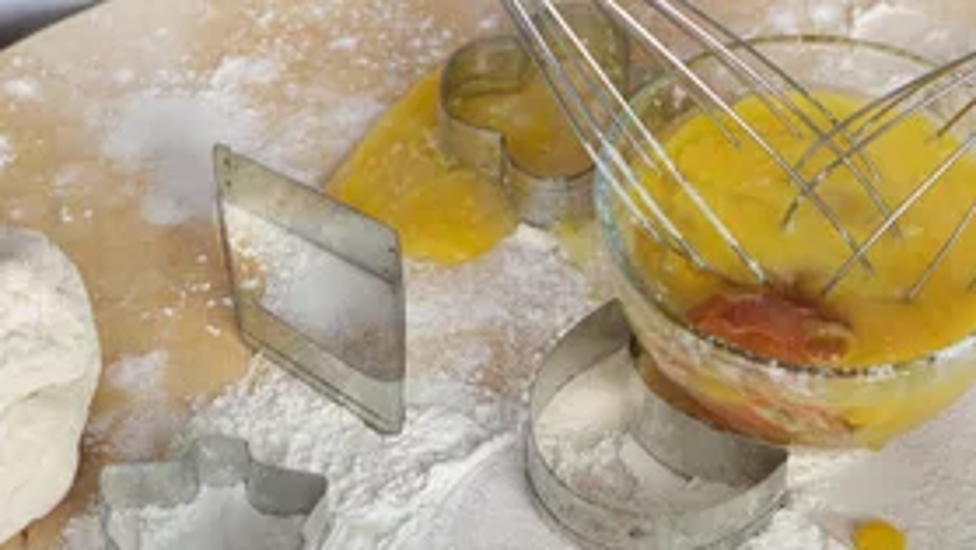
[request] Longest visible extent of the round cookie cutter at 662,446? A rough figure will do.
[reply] approximately 68mm
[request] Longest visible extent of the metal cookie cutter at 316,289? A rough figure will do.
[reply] approximately 90mm
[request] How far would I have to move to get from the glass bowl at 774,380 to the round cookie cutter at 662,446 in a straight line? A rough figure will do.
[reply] approximately 72mm
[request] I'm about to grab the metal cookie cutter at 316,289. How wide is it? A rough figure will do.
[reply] approximately 48mm
